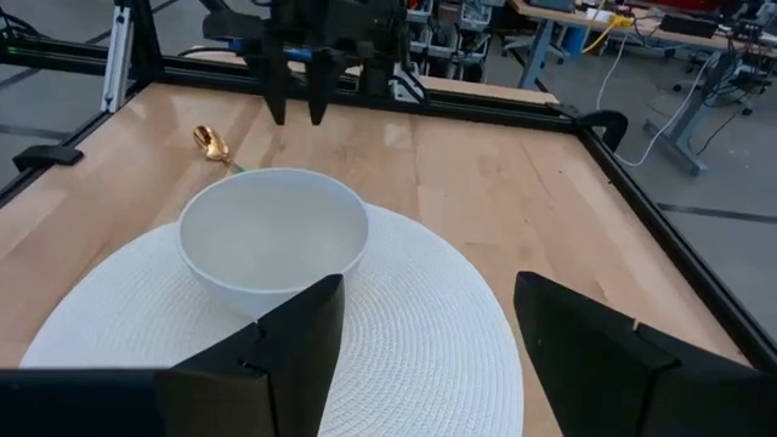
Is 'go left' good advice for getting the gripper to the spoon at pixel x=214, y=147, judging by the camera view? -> yes
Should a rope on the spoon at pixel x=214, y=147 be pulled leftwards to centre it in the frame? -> no
